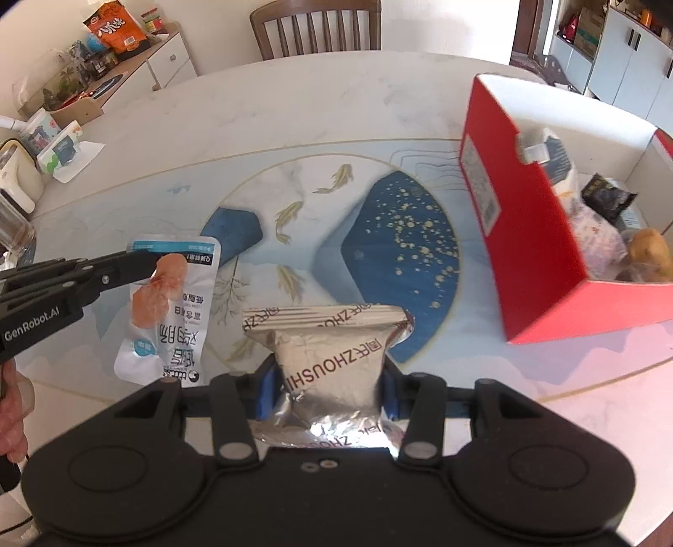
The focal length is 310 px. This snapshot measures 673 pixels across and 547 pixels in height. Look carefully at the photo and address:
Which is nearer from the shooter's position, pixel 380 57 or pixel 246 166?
pixel 246 166

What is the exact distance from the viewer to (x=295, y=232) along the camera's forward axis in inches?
10.63

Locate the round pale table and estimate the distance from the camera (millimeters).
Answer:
[253, 105], 378 millimeters

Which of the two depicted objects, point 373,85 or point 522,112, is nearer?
point 522,112

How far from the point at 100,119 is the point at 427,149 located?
0.677 metres

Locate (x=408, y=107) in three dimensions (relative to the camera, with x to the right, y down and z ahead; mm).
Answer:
(97, -230, 342)

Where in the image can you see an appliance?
[13,177]

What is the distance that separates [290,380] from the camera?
11.5 centimetres

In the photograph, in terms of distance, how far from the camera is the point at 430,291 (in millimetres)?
232

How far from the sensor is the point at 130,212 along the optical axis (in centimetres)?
31.4

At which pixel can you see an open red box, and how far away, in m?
(526, 236), 0.171 m

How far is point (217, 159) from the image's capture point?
1.085ft

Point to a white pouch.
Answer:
(168, 303)

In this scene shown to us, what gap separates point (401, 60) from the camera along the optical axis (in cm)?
40.9

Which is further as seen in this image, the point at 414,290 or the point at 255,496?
the point at 414,290

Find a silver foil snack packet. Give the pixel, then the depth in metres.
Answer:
(332, 358), 0.118 metres

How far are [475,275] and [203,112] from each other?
1.407 feet

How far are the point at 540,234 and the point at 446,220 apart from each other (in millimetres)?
112

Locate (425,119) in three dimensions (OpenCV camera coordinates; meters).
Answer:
(0.113, -0.205, 0.328)

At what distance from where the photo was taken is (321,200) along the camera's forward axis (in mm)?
282

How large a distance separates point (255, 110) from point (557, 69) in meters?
0.459

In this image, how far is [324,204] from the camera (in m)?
0.280
